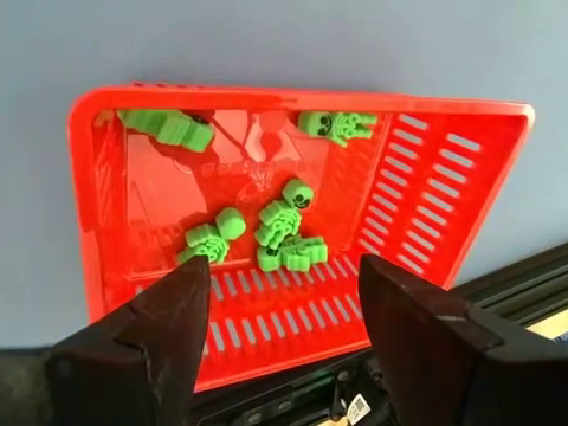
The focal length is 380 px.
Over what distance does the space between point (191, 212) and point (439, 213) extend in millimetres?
108

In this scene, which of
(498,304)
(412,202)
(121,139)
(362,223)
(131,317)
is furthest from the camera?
(498,304)

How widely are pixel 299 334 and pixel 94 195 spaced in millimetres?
113

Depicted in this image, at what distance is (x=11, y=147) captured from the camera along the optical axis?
0.12m

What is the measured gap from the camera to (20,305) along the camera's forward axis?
0.489ft

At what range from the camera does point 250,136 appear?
0.511ft

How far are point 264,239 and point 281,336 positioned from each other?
0.142 feet

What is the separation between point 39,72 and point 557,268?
38.0 centimetres

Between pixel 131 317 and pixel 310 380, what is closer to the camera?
pixel 131 317

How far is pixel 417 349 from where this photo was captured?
8.1 cm

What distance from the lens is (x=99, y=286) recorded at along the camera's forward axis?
10.0cm

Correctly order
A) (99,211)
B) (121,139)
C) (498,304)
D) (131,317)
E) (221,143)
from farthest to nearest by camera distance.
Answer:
(498,304) > (221,143) > (121,139) > (99,211) > (131,317)

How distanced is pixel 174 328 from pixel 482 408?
0.171 feet

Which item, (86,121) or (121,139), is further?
(121,139)

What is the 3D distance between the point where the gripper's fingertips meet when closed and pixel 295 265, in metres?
0.08

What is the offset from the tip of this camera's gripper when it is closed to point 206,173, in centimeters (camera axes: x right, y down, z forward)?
(-3.3, -3.5, 4.6)

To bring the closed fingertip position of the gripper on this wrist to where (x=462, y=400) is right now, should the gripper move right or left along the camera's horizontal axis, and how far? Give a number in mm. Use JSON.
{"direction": "right", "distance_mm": 29}

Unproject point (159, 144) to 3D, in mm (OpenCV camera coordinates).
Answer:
(-47, -26, 140)

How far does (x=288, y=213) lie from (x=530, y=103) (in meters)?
0.16

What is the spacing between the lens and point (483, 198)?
0.517ft

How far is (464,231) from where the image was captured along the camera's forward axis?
16.6cm

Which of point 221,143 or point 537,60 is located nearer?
point 221,143

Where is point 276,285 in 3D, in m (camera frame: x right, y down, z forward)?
(-0.004, 0.036, 0.188)

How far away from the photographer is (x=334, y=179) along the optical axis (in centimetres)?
18.8

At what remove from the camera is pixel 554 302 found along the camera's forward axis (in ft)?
1.18

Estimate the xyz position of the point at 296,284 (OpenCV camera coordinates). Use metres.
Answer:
(0.006, 0.035, 0.191)

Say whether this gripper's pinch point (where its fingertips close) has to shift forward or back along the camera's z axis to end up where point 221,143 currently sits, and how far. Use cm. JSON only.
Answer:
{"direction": "forward", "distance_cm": 4.2}
